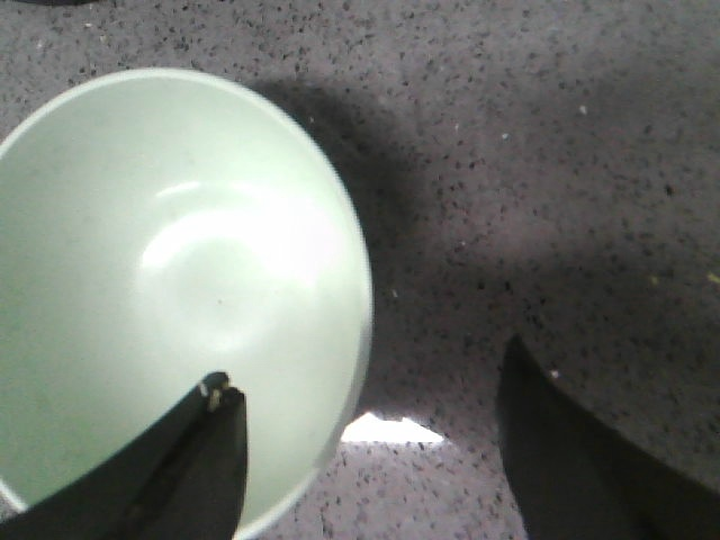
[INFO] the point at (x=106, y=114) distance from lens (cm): 17
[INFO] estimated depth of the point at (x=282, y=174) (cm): 19
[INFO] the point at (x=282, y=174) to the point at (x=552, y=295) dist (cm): 10
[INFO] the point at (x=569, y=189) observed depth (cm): 19
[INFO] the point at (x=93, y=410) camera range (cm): 20
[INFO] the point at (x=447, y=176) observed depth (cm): 20
